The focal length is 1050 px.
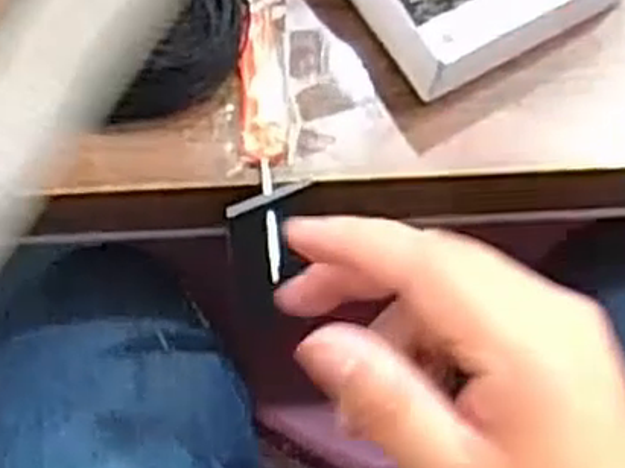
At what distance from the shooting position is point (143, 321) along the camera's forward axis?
1.609ft

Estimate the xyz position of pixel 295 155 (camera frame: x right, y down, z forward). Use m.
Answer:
(-0.006, -0.028, 0.381)

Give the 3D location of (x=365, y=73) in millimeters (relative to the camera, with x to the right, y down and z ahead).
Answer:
(19, -60, 394)

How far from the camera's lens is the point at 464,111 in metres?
0.393

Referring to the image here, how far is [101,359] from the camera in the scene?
18.63 inches

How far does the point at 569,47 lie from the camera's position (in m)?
0.409

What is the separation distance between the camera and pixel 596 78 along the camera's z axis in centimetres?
41.0

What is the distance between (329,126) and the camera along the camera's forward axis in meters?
0.387

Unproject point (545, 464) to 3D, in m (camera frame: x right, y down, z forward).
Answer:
(0.060, 0.060, 0.280)

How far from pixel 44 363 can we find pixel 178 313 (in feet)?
0.228

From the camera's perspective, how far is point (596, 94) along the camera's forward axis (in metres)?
0.410

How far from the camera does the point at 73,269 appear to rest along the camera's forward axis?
50.7 centimetres

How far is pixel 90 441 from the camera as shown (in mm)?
460
